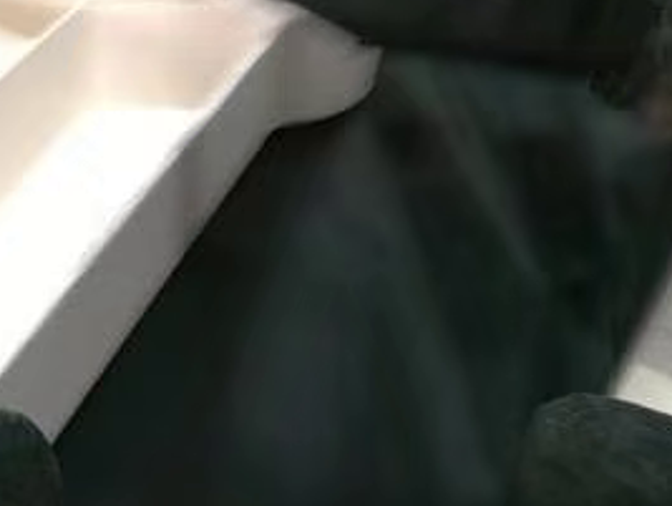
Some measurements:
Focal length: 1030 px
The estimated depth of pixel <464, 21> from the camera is 17.1 centimeters.
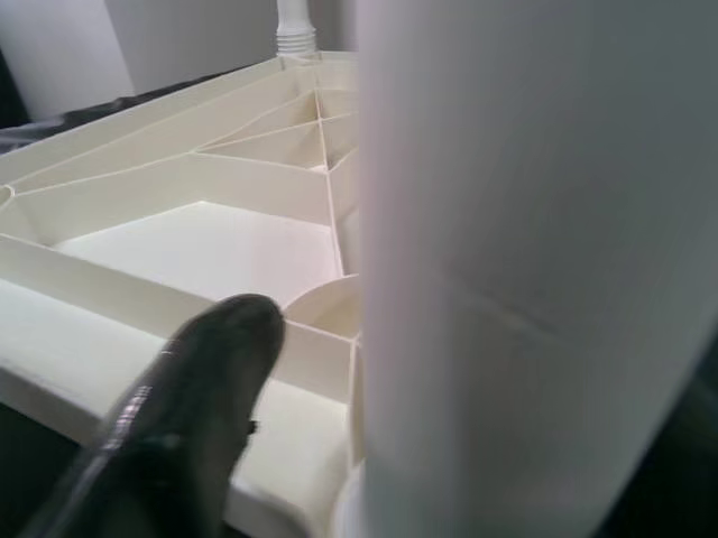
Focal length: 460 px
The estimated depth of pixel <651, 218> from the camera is 5.1 centimeters.
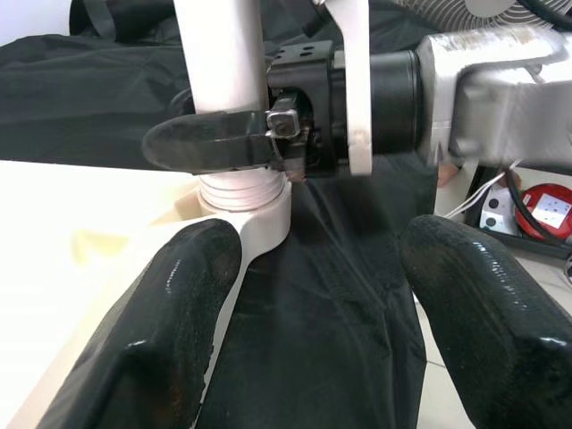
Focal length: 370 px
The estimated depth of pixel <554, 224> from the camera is 83.1 centimeters.
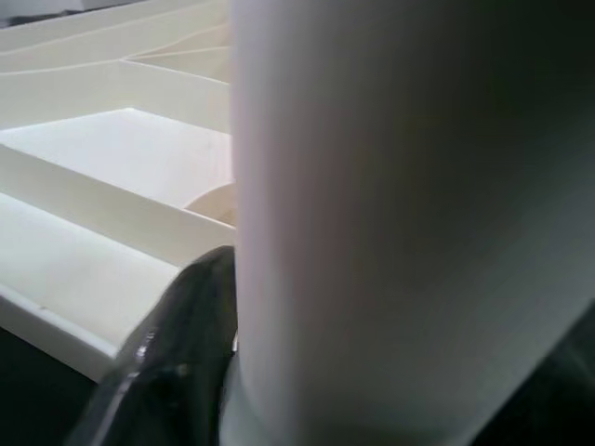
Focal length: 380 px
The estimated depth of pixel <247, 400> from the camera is 6.3 centimeters.
